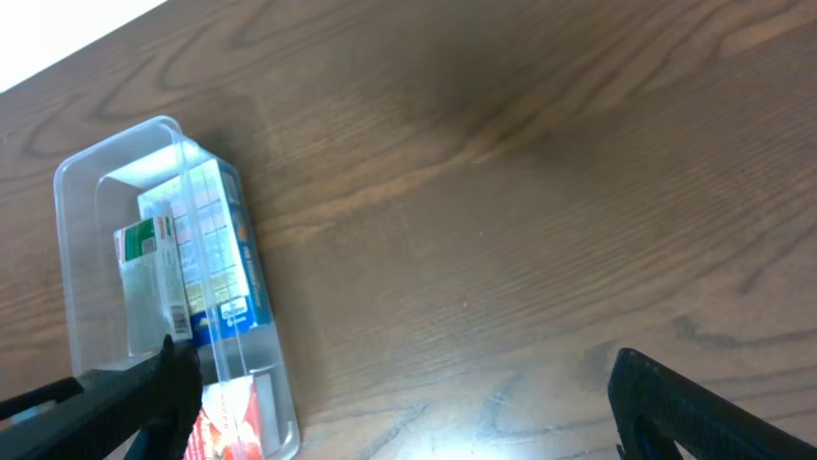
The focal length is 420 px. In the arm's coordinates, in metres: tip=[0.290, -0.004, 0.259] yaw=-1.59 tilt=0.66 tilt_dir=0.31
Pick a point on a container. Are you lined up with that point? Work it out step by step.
Container: pixel (148, 155)
Spot straight below the gripper: (483, 329)
Gap right in the picture ≈ -0.298 m
Gap up in the picture ≈ 0.154 m
Picture right, in the arm's axes = (cos(yaw), sin(yaw)) = (cos(-1.59), sin(-1.59)) = (-0.019, -1.000)
Picture up, in the arm's axes = (-sin(yaw), cos(yaw)) = (1.000, -0.019)
Move = gap right × picture right + gap up × picture up = -0.298 × (-0.019, -1.000) + 0.154 × (1.000, -0.019) = (0.160, 0.295) m
Goal = tip + move = (0.290, -0.004) + (0.160, 0.295) = (0.450, 0.291) m
Distance to move = √(0.160² + 0.295²) = 0.336 m
Lined up (within 0.02 m)? 0.336 ≥ 0.02, so no
